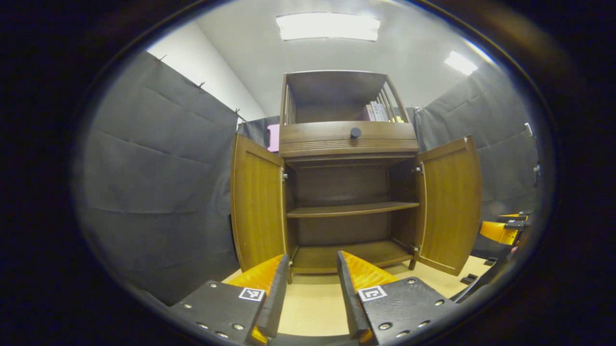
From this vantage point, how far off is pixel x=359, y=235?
Approximately 85.8 cm.
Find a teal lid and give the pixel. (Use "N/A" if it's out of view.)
N/A
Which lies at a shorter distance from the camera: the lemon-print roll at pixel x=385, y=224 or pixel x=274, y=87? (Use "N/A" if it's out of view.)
N/A
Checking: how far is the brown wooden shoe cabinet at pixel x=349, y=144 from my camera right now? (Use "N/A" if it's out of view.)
58.9 cm.
